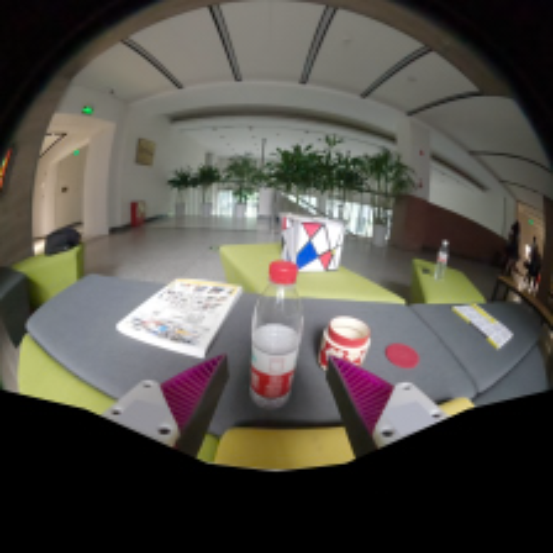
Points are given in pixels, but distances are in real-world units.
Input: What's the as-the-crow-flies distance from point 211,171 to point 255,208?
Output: roughly 1.7 metres
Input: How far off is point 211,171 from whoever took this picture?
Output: roughly 5.3 metres
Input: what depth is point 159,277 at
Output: roughly 1.7 metres
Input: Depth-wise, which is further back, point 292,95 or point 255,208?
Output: point 255,208
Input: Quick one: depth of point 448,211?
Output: roughly 3.7 metres
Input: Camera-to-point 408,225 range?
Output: roughly 3.8 metres
